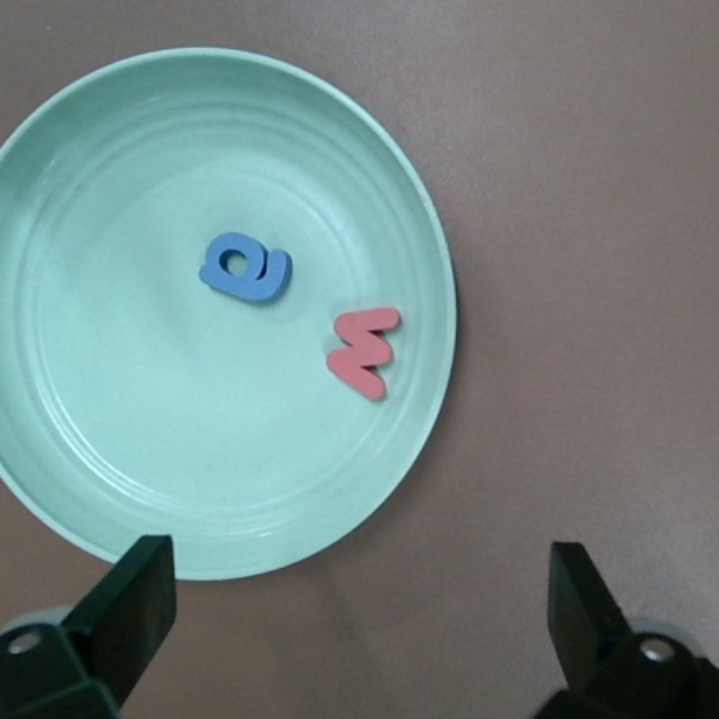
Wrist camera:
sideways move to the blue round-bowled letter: Left 51 mm
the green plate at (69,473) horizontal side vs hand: Left
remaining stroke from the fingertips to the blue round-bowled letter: 95 mm
